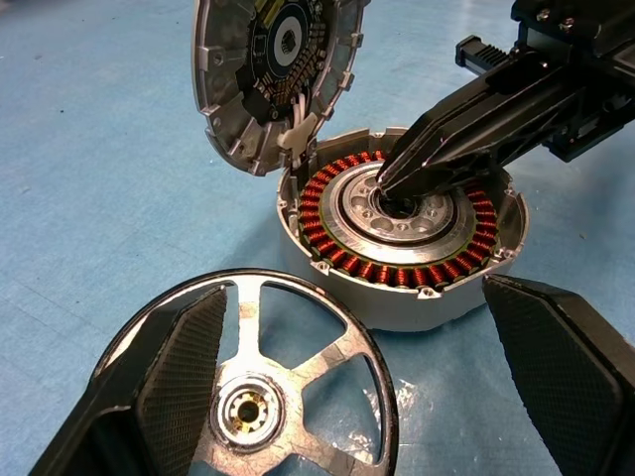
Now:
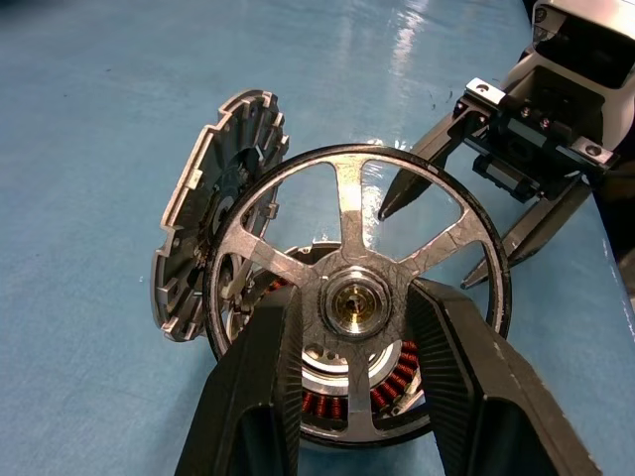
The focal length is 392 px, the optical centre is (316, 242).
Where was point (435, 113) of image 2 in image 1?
hidden
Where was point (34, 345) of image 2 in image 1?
[106, 198]
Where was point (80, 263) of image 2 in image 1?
[160, 143]
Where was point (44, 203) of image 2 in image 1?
[141, 98]
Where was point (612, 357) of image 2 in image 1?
out of view
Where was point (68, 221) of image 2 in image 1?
[158, 113]
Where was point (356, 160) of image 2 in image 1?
moved
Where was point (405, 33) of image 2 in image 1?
out of view
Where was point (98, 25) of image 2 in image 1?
out of view
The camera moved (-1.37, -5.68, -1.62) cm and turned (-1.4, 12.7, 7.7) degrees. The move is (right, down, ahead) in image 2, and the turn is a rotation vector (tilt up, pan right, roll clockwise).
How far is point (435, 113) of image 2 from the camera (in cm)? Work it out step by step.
In image 1: hidden, so can't triangulate
Estimated depth ≈ 35.4 cm
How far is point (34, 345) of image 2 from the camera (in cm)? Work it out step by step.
In image 1: (106, 198)
Lens distortion: small
With the camera's turn undone = (106, 198) rotated by (1.4, -12.7, -7.7) degrees = (-30, 220)
Parallax in y = 220 - 345 = -125 px
Pixels from centre = 220 - 242 = -22 px
Depth = (focal length · move down - pixels from centre · move ahead) / parallax = (392 · (-5.68) - (-22) · (-1.62)) / (-125) = (-2226.56 - 35.64) / (-125) = -2262.2 / (-125) = 18.1 cm
